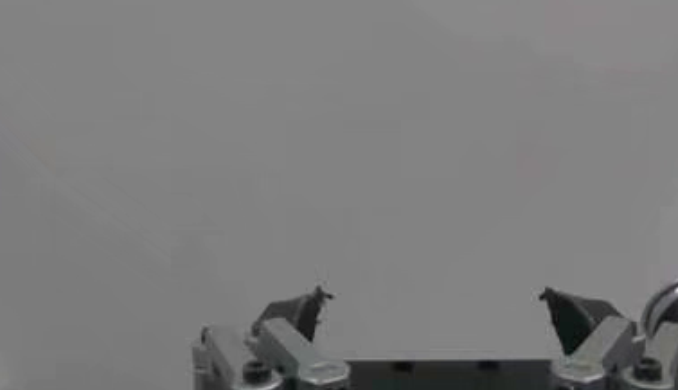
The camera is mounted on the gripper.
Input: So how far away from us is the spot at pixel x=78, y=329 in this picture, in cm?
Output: 72.2 cm
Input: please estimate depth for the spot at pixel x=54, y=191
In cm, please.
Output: 70.4 cm
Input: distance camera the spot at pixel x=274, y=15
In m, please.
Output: 0.646 m
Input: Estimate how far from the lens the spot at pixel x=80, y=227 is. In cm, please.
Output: 70.6 cm
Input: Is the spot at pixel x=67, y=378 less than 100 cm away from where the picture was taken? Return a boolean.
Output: true
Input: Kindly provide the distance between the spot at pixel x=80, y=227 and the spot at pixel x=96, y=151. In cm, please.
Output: 8.8 cm
